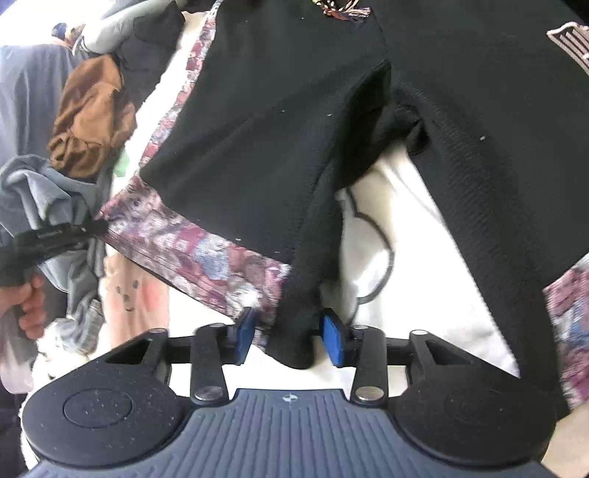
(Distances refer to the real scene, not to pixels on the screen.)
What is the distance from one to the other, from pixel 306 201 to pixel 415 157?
73mm

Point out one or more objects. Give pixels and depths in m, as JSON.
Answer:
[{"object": "leg", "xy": [298, 331], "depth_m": 0.135}, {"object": "shorts", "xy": [295, 129], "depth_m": 0.185}]

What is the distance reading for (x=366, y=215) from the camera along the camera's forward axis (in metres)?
0.156

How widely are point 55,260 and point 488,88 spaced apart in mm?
592

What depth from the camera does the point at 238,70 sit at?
0.808ft

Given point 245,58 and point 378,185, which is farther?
point 245,58

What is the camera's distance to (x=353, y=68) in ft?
0.544

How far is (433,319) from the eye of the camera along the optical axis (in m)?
0.122

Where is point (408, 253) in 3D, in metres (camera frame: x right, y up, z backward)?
(0.062, -0.003, -0.137)

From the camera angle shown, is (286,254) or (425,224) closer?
(425,224)

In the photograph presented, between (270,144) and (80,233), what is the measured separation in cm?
24.8

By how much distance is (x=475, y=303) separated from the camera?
111 mm

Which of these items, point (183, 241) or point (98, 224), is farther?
point (98, 224)

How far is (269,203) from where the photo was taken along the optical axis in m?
0.185

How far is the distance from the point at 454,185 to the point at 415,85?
0.234ft

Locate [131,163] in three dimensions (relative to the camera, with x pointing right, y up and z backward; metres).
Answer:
(-0.251, 0.134, -0.372)

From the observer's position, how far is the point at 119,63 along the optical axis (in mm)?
393

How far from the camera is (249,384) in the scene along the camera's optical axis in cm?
18.3
